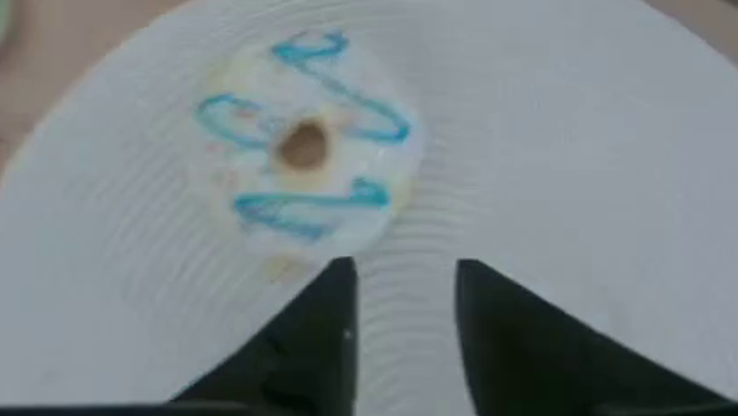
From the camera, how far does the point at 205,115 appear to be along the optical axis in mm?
192

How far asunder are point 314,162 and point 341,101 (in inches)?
0.87

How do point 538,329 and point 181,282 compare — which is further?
point 181,282

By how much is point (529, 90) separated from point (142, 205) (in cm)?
15.3

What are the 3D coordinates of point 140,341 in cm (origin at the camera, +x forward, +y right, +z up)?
(21.9, -8.6, -5.0)

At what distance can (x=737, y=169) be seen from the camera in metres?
0.22

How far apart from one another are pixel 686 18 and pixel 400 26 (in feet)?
0.36

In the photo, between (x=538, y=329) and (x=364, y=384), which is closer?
(x=538, y=329)

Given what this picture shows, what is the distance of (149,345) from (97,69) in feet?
0.35

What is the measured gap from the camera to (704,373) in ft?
0.71

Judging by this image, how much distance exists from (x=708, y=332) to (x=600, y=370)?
0.18 metres

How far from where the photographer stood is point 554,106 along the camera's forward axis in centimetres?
22.2

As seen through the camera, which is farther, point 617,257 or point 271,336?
point 617,257

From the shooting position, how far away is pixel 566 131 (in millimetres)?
221

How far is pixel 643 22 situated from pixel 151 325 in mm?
219

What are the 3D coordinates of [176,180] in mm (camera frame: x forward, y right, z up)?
(221, -73, 11)

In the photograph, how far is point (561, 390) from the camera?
66mm

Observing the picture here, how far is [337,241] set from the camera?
0.632 feet

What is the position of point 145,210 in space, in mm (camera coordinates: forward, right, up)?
(220, -85, -1)

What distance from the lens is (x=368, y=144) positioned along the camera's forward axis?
193 millimetres

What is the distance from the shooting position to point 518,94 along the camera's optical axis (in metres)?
0.22
